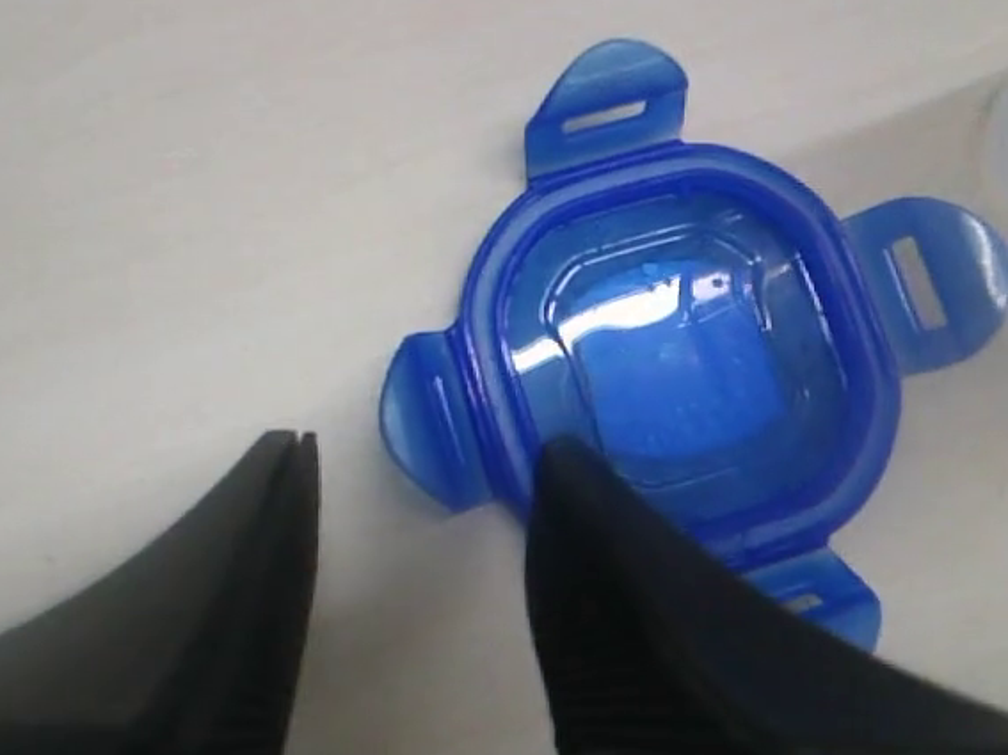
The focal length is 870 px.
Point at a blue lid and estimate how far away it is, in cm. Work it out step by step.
Pixel: (680, 345)
Edge pixels: (479, 250), (898, 414)
Apparent span = sqrt((898 - 479)^2 + (414 - 250)^2) = 450 px
Actual span: about 8.7 cm
Depth = focal length * actual span / apparent span = 870 * 8.7 / 450 = 16.8 cm
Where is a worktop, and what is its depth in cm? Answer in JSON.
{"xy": [139, 130], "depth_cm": 18.8}
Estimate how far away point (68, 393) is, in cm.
17.6
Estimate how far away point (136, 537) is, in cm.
17.1
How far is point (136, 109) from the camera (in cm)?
19.0
